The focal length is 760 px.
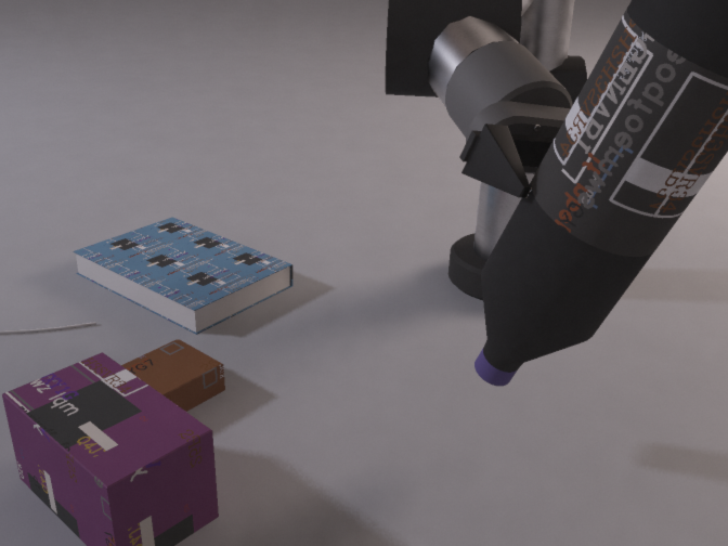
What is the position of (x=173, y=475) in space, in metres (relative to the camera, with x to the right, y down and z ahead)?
(-0.116, 0.123, 0.464)

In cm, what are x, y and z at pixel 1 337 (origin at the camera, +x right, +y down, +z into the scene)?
(-33.3, 5.9, 70.4)

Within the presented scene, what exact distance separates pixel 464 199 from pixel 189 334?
0.489 metres

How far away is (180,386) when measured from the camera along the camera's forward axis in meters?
0.597

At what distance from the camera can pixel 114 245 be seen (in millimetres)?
829

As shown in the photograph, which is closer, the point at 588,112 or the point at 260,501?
the point at 588,112

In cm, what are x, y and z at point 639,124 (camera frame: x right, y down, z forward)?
(14.5, -7.8, 39.3)

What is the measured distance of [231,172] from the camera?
1.135 metres

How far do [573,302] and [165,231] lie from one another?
541 millimetres

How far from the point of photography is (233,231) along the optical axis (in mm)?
940

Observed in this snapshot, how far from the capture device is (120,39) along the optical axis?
6.857 feet

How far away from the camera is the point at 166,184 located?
108.0cm

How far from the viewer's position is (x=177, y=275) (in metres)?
0.768

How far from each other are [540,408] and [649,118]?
0.307 m

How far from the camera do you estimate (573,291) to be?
45.9 cm

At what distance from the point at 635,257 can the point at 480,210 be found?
14.07 inches

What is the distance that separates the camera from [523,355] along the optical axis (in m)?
0.519

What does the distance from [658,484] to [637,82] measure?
30.9cm

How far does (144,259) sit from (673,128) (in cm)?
57.0
